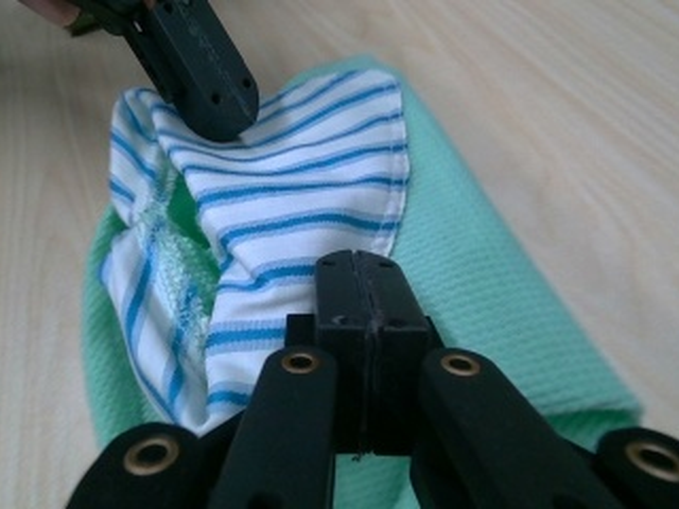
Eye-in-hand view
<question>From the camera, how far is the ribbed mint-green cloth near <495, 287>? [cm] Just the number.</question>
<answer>11.2</answer>
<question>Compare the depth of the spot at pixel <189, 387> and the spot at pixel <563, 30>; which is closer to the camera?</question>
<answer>spot at pixel <189, 387></answer>
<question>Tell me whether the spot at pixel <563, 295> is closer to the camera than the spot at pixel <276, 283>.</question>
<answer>No</answer>
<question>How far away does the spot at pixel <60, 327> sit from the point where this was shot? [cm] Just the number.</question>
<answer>15.6</answer>
